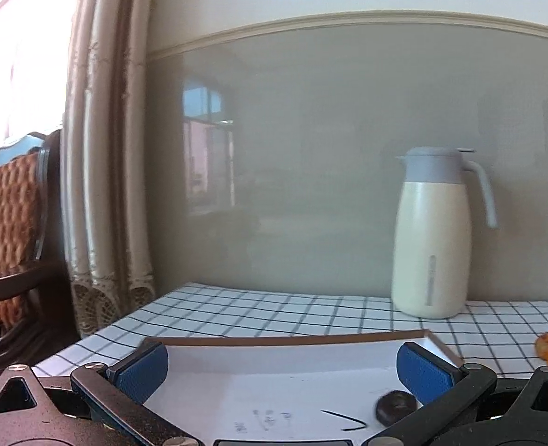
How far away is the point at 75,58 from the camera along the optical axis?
656 mm

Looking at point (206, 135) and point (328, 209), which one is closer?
point (328, 209)

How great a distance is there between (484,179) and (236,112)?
50.0cm

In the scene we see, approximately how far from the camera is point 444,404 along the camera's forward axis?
6.9 cm

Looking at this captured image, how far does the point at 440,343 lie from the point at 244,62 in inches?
25.59

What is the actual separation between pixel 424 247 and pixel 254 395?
34.1 centimetres

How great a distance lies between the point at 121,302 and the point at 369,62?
0.72 metres

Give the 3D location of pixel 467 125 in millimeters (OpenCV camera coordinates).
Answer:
(362, -194, 573)

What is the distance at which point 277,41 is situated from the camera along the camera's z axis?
0.67 metres

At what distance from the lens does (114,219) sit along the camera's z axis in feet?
2.34

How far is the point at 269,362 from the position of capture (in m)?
0.37

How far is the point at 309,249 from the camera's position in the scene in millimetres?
690

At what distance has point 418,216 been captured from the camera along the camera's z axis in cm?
51.5

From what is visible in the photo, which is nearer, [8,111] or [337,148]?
[337,148]

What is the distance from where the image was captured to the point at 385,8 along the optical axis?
0.60 m

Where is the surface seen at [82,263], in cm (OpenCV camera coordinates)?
(-42.2, 7.9, 68.5)

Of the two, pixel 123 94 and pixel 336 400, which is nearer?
pixel 336 400
